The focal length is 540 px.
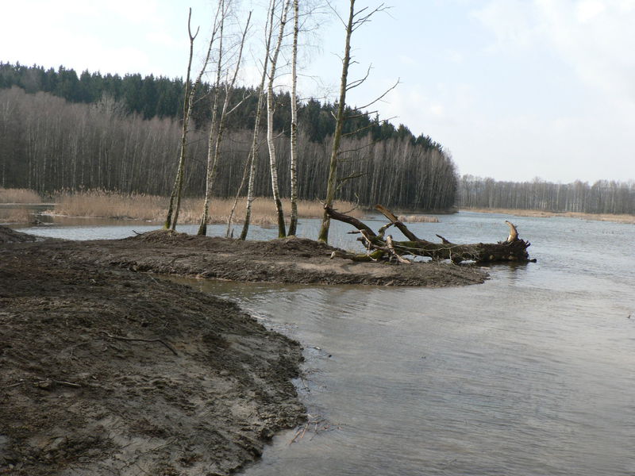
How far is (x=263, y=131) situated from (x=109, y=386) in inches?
2883

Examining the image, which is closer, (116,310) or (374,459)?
(374,459)

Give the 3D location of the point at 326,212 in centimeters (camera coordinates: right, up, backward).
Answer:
(25, 71, -1481)

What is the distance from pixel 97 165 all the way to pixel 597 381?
226ft

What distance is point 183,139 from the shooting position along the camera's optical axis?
1712 cm

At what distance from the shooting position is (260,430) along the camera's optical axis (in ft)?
13.4

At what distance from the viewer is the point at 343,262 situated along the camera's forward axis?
1323 centimetres

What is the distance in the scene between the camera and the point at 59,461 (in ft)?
10.0

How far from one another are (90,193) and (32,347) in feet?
114

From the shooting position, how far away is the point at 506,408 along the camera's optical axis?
5.00 metres

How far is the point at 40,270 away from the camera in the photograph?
25.9 feet

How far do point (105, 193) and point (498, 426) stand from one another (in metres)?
36.5

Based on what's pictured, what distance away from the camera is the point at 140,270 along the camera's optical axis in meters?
12.4

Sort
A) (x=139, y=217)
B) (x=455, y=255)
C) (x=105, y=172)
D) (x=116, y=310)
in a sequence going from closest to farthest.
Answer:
(x=116, y=310) < (x=455, y=255) < (x=139, y=217) < (x=105, y=172)

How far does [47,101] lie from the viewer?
76.6 metres

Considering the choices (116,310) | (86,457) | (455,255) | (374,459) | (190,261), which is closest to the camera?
(86,457)

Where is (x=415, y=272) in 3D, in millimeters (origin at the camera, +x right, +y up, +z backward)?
(2342, -825, -12906)

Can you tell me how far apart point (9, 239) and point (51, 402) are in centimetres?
1422

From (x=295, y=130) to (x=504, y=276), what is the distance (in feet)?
23.9

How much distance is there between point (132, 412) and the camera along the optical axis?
3730mm

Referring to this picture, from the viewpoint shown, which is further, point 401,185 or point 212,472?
point 401,185

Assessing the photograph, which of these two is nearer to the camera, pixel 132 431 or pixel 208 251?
pixel 132 431

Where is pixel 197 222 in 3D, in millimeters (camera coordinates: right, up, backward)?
(-6710, 864, -30141)
